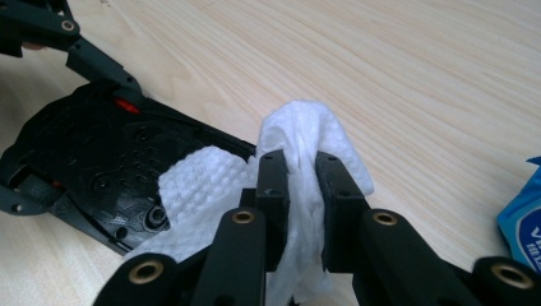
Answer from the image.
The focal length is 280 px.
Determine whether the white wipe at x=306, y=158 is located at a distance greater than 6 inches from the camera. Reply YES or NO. NO
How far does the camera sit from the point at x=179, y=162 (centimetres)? 11 centimetres
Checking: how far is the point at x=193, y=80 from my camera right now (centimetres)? 20 centimetres
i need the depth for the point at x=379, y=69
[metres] 0.21 metres
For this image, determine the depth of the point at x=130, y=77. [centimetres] 15 centimetres
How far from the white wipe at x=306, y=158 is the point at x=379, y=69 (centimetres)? 15 centimetres
